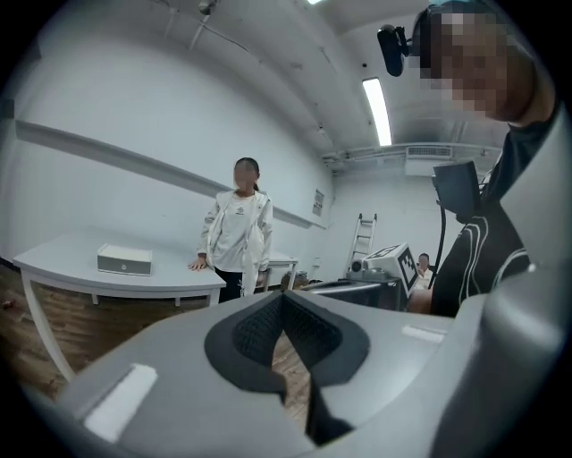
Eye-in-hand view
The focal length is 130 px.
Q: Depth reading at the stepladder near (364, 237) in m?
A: 2.89 m
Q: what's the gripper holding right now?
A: nothing, it's empty
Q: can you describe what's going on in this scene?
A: it's a fisheye view of a plain white room with a wooden-looking floor, seen from behind a gray gripper with black fingertips. a woman stands with a hand on a white table that has a pale box on it, while someone in dark clothes leans in close on the right. further back there's a ladder against the wall and another person partly in view.
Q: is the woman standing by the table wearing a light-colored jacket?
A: yes, she has a light, whitish jacket on over a white top.
